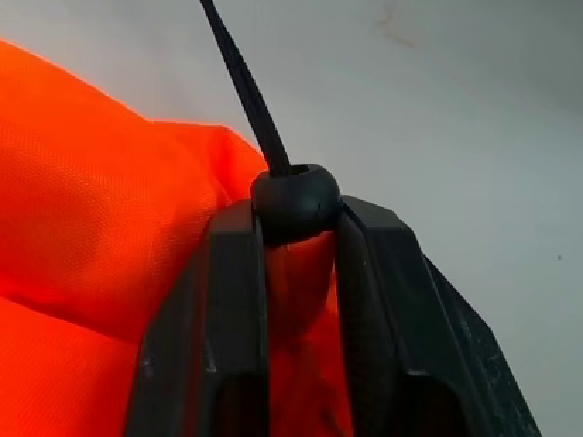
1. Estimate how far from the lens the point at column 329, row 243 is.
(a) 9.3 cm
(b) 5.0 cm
a
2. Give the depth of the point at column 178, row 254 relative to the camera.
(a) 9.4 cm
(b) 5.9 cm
a
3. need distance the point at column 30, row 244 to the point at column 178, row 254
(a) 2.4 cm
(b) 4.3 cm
a
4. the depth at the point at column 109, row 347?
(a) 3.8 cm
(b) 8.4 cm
b
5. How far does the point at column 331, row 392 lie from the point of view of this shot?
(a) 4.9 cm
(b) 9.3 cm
b
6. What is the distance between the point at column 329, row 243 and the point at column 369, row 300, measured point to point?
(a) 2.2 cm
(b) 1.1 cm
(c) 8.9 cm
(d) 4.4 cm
a
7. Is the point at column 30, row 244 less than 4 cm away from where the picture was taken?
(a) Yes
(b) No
b
